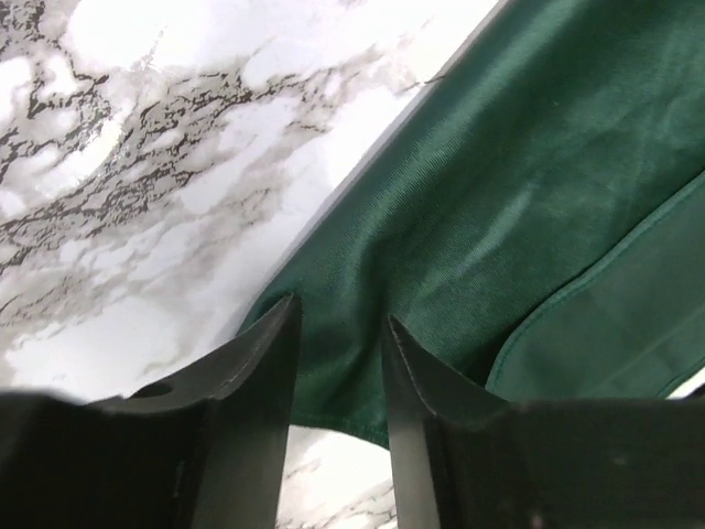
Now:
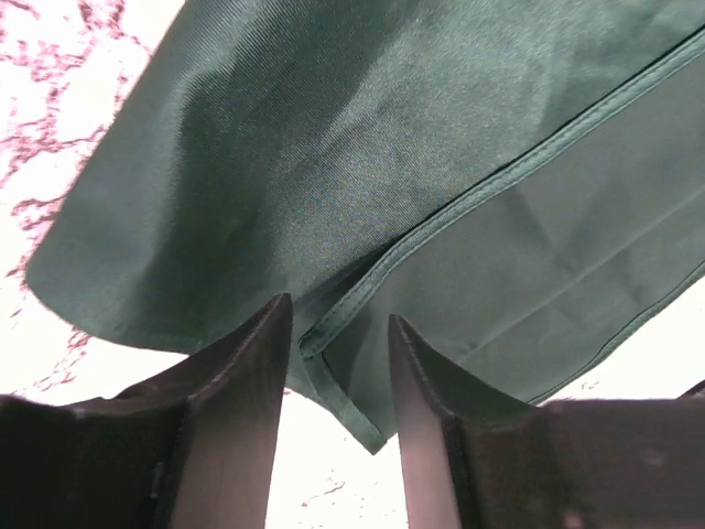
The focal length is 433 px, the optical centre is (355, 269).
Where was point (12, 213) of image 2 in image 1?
out of view
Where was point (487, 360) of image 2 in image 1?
hidden
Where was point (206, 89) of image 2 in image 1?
moved
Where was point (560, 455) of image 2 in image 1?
on the gripper
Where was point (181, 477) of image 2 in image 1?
on the gripper
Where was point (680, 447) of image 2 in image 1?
on the gripper
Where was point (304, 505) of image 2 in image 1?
out of view
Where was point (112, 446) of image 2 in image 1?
on the gripper
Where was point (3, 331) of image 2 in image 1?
out of view
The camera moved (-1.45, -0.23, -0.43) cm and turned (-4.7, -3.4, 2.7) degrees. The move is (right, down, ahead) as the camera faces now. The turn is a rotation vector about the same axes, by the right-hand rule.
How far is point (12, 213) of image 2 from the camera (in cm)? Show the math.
Same point in image 1: out of view, so can't triangulate
Estimated depth ≈ 12.7 cm
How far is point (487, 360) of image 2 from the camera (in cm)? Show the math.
Same point in image 1: hidden, so can't triangulate
Estimated depth ≈ 20.8 cm
